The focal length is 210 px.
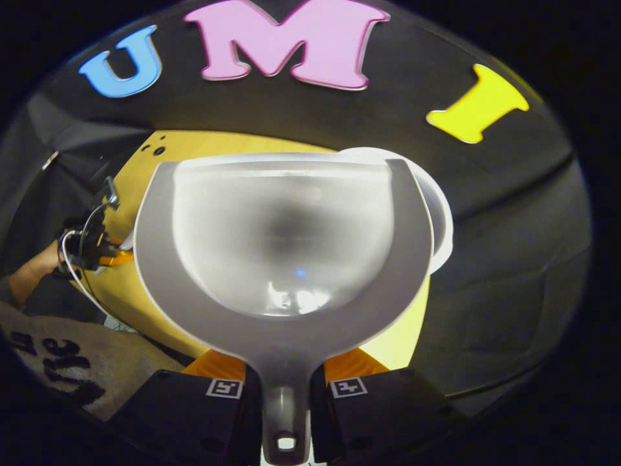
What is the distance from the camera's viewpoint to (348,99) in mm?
366

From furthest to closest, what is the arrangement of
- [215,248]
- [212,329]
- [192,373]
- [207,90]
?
[207,90] → [215,248] → [212,329] → [192,373]

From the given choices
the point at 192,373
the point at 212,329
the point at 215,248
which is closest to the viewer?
the point at 192,373

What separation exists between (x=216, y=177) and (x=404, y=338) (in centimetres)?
57.8

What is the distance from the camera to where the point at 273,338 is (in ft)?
0.374

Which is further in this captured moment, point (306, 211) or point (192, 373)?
point (306, 211)

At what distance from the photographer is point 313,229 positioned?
161mm

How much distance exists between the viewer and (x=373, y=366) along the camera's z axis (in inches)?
3.21

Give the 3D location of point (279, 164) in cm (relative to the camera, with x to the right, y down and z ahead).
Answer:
(-2.3, -6.0, 15.1)

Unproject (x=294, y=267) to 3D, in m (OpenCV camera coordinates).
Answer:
(-0.012, 0.030, 0.155)

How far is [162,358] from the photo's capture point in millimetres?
272

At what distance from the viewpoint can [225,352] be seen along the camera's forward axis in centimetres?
8.9

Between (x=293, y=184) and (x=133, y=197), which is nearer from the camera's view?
(x=293, y=184)

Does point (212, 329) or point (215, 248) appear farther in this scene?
point (215, 248)

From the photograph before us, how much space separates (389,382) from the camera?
2.38 inches

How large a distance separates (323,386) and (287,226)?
12.5 cm

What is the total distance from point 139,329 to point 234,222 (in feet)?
1.664

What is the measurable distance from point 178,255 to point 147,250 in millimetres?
29

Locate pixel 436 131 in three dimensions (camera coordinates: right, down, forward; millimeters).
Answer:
(303, -263, 364)

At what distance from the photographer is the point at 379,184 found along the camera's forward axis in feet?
0.543

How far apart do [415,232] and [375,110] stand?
39.7cm

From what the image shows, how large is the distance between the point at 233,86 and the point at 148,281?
52.5 cm

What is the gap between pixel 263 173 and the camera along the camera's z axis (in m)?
0.152
